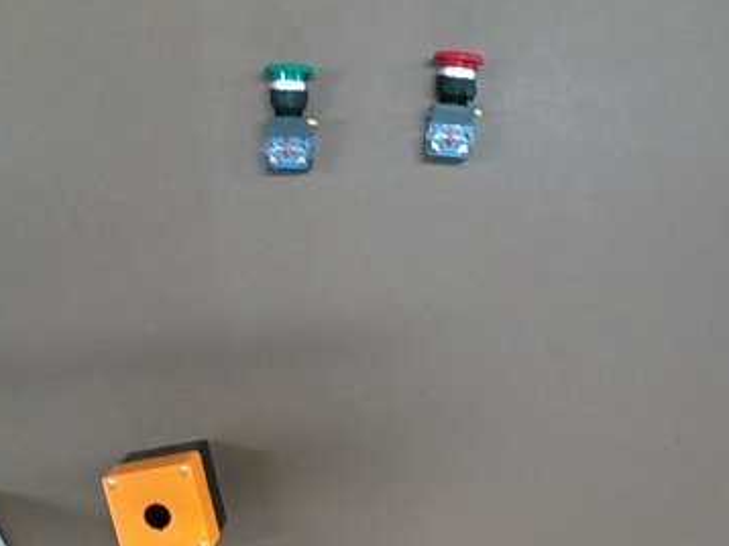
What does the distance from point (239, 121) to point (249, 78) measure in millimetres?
34

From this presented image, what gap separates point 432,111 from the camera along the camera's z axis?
610 mm

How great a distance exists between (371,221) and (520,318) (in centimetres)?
14.6

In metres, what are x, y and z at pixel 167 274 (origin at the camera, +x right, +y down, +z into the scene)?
(-0.161, 0.002, 0.654)

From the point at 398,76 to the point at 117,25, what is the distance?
22.2 centimetres

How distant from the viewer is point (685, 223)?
0.637 meters

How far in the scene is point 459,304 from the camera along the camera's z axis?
0.649 meters

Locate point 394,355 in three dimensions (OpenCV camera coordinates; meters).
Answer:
(0.025, 0.069, 0.655)

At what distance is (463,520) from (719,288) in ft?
0.949

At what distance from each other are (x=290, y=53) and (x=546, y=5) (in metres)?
0.201

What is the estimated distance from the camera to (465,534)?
668 mm

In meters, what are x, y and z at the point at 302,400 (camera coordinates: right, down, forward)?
(-0.052, 0.108, 0.661)

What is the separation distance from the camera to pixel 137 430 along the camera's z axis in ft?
2.191

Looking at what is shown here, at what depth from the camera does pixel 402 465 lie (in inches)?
26.14

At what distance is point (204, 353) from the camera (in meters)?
0.660

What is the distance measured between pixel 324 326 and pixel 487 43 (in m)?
0.257

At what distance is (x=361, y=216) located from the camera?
64.5 cm

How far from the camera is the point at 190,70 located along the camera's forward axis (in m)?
0.638
